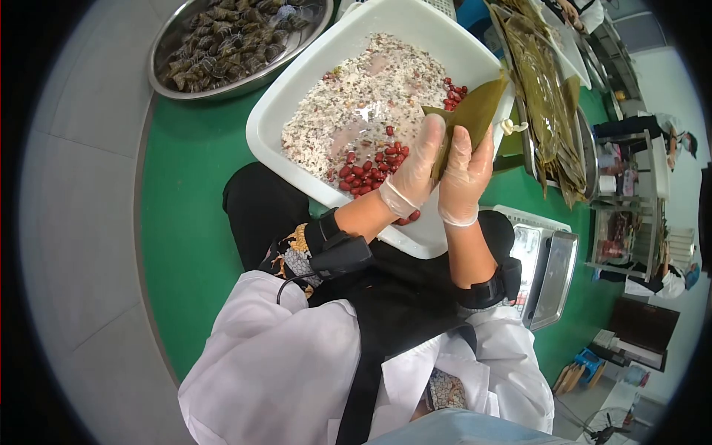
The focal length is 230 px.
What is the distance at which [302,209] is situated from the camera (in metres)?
0.34

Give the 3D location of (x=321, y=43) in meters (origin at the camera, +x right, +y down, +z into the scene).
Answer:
(-0.083, -0.306, 0.301)

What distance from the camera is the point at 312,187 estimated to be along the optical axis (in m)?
0.32

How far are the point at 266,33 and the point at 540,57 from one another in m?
1.04

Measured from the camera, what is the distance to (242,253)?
344 mm

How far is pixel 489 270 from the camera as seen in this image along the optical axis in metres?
0.29

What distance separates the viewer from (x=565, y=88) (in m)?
0.48

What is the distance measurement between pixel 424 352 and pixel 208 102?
999mm

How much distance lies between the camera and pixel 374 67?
485mm

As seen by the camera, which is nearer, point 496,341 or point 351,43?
point 496,341

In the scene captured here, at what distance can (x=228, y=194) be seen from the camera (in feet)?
1.03

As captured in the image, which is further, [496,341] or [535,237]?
[535,237]

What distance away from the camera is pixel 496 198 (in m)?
1.03

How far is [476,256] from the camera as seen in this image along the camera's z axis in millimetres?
290

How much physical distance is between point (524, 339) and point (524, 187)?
109.5 cm

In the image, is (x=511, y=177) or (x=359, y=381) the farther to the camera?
(x=511, y=177)

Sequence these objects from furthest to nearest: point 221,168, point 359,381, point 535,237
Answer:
point 221,168
point 535,237
point 359,381

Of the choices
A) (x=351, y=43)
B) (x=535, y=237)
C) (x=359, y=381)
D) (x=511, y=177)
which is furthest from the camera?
(x=511, y=177)

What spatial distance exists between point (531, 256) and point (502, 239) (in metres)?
0.19

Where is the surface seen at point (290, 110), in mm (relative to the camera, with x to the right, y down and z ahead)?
(-149, -207, 377)

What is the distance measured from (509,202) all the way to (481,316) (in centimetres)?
102.3

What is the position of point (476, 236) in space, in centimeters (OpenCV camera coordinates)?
(14.5, 2.2, 28.6)

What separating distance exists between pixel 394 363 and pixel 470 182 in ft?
0.66
